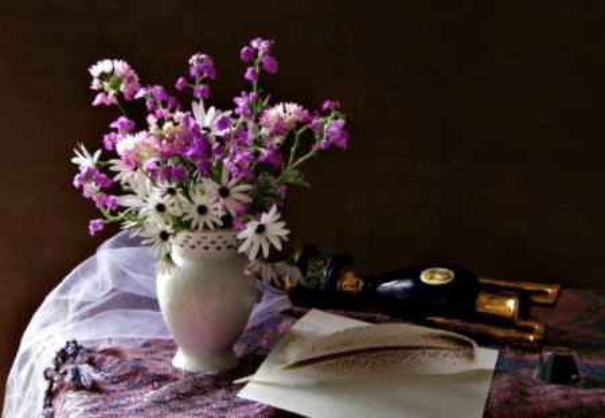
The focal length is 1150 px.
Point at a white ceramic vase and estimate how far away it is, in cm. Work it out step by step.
Pixel: (206, 300)
Edges: (205, 370), (207, 231)
Apparent size = √((207 − 205)² + (370 − 231)²) = 139 px
Real size ≈ 15.1 cm
Distance = focal length × real size / apparent size = 1150 × 15.1 / 139 = 124.9 cm
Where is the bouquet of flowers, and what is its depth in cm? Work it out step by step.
Pixel: (203, 157)
Edges: (77, 174), (346, 139)
Apparent size = √((346 − 77)² + (174 − 139)²) = 271 px
Real size ≈ 29.0 cm
Distance = focal length × real size / apparent size = 1150 × 29.0 / 271 = 123.1 cm
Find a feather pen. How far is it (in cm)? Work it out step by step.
Pixel: (371, 354)
Edges: (237, 381), (476, 346)
Apparent size = √((476 − 237)² + (381 − 346)²) = 242 px
Real size ≈ 26.2 cm
Distance = focal length × real size / apparent size = 1150 × 26.2 / 242 = 124.5 cm
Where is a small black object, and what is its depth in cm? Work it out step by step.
Pixel: (558, 367)
Edges: (538, 364), (578, 370)
Apparent size = √((578 − 538)² + (370 − 364)²) = 40 px
Real size ≈ 4.5 cm
Distance = focal length × real size / apparent size = 1150 × 4.5 / 40 = 129.4 cm
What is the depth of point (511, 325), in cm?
139.2
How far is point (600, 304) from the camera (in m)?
1.578
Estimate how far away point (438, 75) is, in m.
1.713
